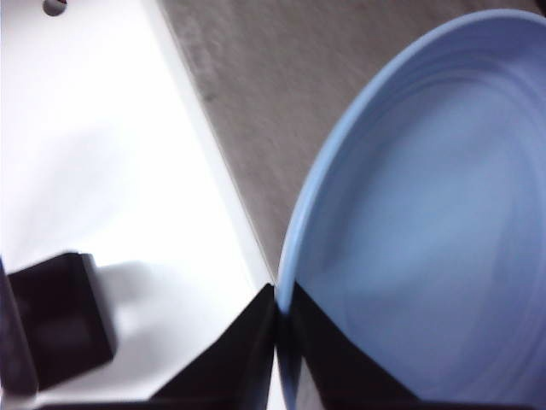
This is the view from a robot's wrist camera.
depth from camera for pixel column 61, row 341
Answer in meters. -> Approximately 0.259 m
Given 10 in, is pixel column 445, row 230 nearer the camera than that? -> Yes
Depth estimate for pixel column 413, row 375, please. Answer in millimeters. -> Approximately 156 mm
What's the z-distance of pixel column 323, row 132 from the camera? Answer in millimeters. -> Approximately 292 mm
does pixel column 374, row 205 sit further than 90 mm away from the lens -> Yes
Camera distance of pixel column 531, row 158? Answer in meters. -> Approximately 0.170 m
